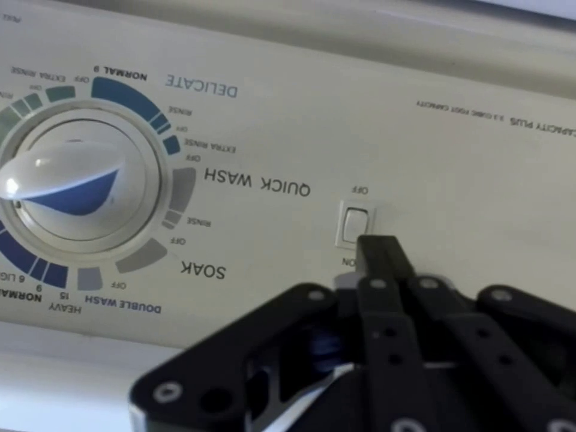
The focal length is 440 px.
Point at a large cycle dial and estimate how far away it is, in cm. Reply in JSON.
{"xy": [85, 189], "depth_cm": 17.3}
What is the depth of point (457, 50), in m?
0.230
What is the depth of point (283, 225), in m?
0.195
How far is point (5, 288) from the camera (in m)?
0.188
